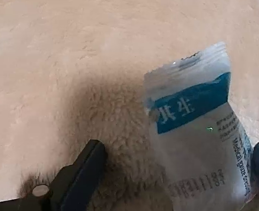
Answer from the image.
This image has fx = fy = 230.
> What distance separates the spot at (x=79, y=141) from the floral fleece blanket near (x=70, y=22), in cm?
Approximately 8.3 cm.
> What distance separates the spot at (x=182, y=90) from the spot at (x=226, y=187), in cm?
Approximately 4.9 cm.
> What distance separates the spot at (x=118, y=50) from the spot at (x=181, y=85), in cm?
Approximately 6.6 cm.
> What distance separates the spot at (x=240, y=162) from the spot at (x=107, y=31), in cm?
Approximately 11.3 cm.
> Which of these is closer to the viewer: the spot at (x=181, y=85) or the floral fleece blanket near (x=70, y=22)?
The spot at (x=181, y=85), I think.
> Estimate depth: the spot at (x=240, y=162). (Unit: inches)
Depth: 3.6 in.
